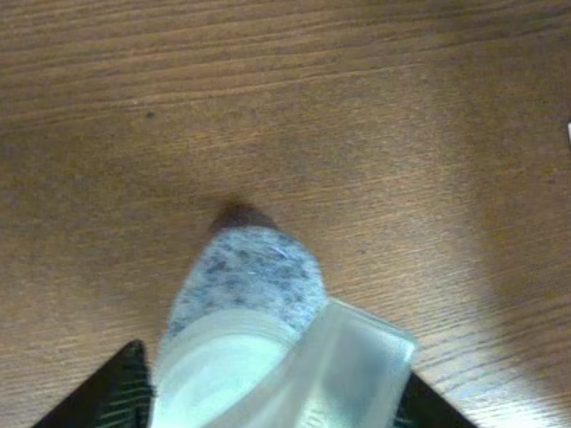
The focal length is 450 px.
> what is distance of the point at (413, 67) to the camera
23 centimeters.
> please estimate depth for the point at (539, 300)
24 centimeters.
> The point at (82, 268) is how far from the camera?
22 centimeters.
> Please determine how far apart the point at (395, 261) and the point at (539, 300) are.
8 centimeters.
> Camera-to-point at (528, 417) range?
24 centimeters.
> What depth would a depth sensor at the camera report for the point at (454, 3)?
23 centimeters.
